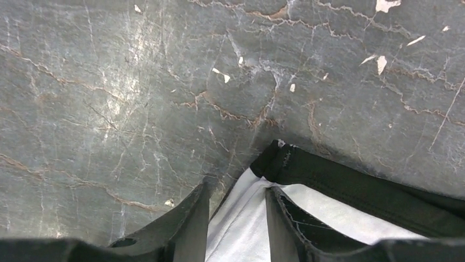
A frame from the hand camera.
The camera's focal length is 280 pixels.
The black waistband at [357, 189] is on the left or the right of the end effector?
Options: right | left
right

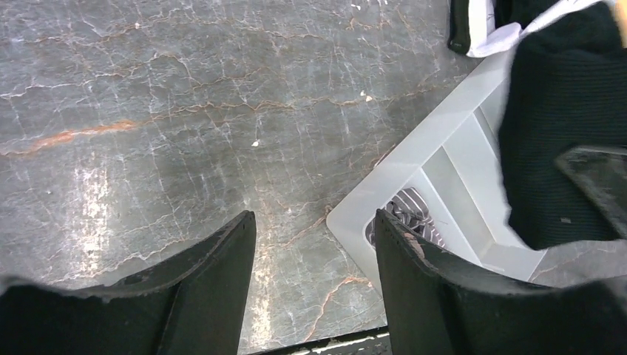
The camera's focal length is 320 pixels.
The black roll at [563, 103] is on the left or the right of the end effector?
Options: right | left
right

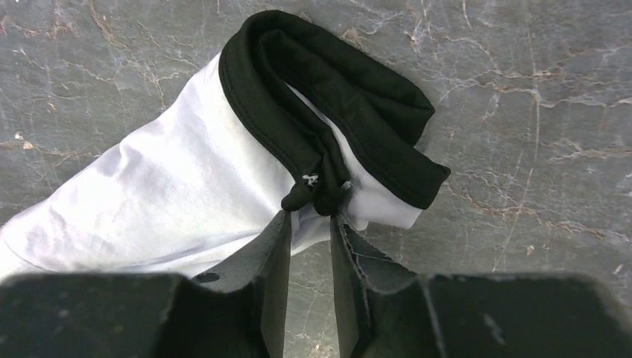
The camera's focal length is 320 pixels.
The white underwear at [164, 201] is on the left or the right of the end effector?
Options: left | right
left

